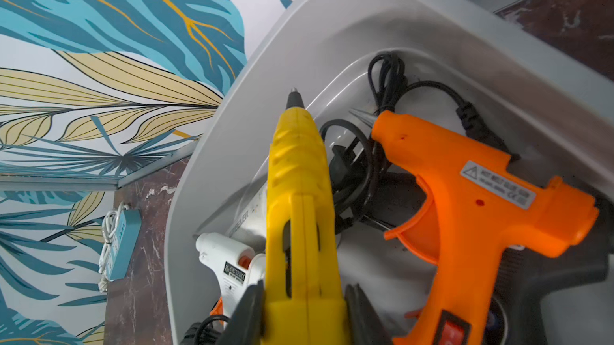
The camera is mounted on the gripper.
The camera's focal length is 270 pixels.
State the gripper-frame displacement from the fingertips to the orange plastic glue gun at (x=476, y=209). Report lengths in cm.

It's 7.9 cm to the right, 0.9 cm up and 3.6 cm forward.

